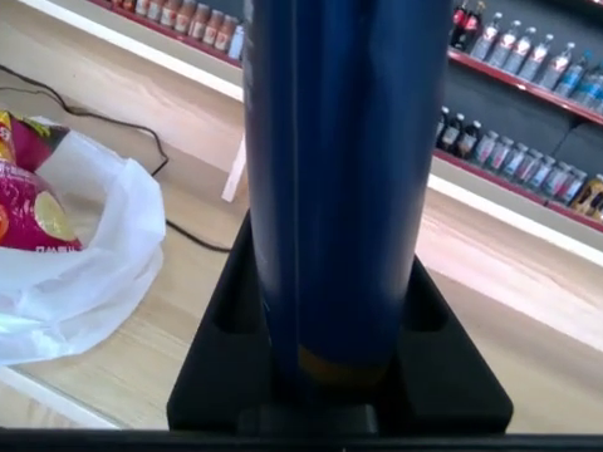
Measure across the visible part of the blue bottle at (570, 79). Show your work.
Actual span ≈ 23.4 cm
Edges: (560, 95), (589, 52)
Span in pixels = √((589 − 560)² + (95 − 52)²) = 52 px
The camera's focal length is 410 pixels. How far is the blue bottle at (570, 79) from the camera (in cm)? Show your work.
Depth = focal length × actual span / span in pixels = 410 × 23.4 / 52 = 184.5 cm
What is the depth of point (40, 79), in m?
0.770
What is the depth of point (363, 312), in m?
0.064
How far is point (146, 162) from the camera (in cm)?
66.6
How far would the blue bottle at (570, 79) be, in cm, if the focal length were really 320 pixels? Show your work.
Depth = focal length × actual span / span in pixels = 320 × 23.4 / 52 = 144.0 cm
